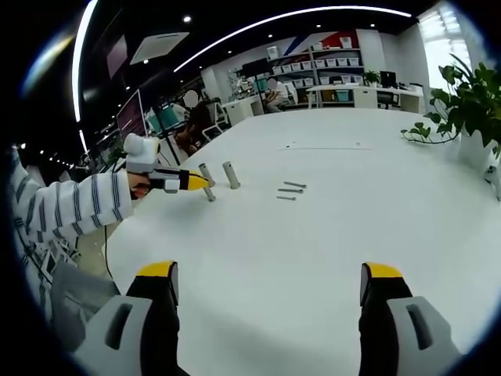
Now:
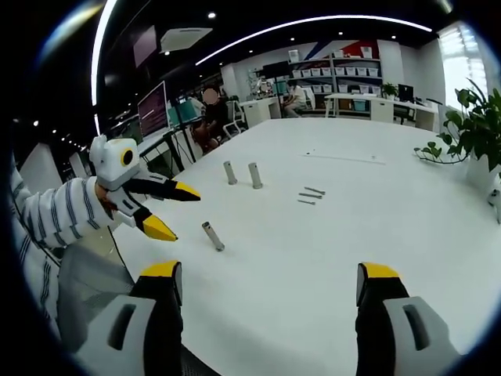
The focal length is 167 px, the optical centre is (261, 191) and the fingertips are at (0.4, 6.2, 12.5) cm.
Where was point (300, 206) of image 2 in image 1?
[280, 202]
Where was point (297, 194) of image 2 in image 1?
[277, 190]
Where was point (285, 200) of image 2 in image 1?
[264, 198]
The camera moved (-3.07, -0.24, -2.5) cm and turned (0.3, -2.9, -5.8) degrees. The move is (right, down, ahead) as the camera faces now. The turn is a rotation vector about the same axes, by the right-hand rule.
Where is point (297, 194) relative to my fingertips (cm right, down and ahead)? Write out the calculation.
Same point in image 1: (277, 190)
Lens distortion: too large to triangulate
Depth ≈ 36.4 cm
Right of the camera ≈ 8.1 cm
Down from the camera ≈ 0.6 cm
Offset = (right, down, depth) - fingertips = (8.1, 0.6, 36.4) - (0.4, 6.2, 12.5) = (7.7, -5.6, 23.9) cm
Between the fingers? no
